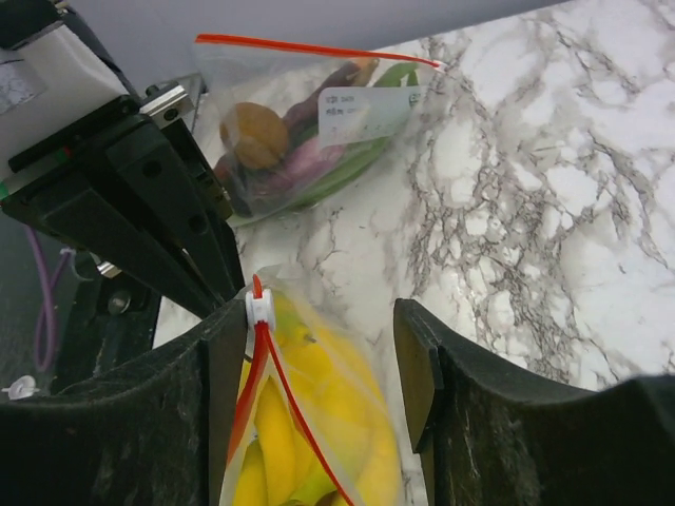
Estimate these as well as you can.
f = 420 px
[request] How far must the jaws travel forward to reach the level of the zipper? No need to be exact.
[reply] 22 cm
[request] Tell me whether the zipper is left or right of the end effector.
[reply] left
